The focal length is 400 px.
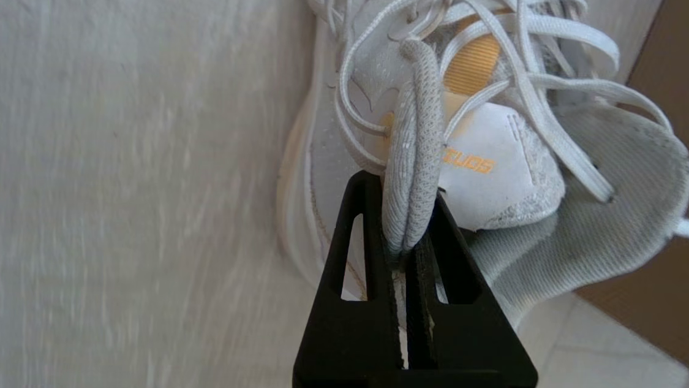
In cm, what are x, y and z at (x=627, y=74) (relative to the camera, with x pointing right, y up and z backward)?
(19.3, 8.1, -26.5)

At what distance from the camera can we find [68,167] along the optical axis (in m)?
0.183

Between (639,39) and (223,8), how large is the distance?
258mm

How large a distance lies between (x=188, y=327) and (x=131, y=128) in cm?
10.6

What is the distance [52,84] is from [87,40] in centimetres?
2.5

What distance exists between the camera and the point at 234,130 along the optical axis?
0.193 metres

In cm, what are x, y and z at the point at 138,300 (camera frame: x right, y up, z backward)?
(-10.4, -5.4, -20.2)

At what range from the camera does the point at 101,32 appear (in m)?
0.173

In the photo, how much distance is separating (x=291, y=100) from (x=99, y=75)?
0.275 feet

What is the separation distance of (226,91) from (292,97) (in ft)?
0.101

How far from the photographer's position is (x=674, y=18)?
239 mm

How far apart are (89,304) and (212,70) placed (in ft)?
0.425

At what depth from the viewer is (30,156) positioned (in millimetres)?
180

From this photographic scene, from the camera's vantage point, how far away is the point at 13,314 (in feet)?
0.635

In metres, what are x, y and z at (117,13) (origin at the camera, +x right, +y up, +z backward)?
(-0.096, 0.077, -0.172)

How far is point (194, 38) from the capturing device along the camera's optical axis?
180 millimetres

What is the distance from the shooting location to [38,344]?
0.198 meters

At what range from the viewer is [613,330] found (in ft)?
1.133
